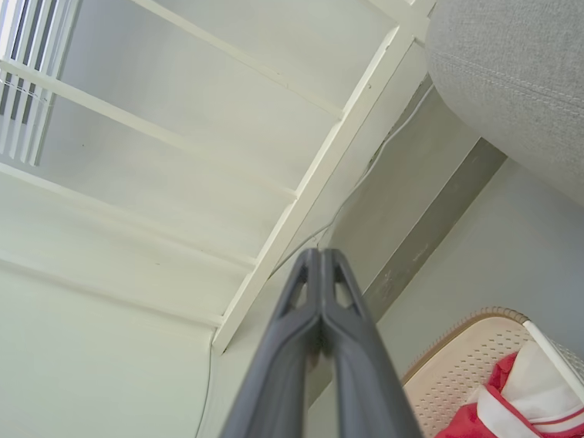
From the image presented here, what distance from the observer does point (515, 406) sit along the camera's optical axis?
0.417 m

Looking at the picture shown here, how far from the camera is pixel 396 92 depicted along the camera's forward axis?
0.969m

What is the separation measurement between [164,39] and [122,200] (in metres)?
0.415

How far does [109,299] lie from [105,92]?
0.490 metres

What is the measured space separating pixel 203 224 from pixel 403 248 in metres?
0.575

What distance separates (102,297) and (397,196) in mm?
715

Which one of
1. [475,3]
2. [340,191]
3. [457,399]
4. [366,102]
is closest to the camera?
[475,3]

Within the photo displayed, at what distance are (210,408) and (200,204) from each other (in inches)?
20.61

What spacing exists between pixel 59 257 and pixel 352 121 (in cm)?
72.5

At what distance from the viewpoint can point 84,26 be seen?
0.840 m

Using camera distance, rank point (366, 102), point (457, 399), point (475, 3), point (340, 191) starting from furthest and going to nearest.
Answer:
point (340, 191), point (366, 102), point (457, 399), point (475, 3)

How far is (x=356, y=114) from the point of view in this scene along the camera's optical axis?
28.75 inches

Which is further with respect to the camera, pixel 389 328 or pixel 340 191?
pixel 340 191

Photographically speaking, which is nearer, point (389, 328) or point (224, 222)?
point (389, 328)

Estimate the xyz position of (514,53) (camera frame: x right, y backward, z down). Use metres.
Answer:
(0.161, -0.266, -0.120)

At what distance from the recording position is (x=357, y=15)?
89.2 cm

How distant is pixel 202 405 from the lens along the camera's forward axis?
924 millimetres

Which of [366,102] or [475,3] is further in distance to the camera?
[366,102]

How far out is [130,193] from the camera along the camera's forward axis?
1.005 meters

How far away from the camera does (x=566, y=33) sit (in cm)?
21.8

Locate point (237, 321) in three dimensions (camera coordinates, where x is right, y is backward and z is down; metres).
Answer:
(-0.137, -0.944, 0.259)

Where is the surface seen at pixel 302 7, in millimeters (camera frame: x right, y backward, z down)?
(23, -876, -489)

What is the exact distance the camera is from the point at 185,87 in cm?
92.6
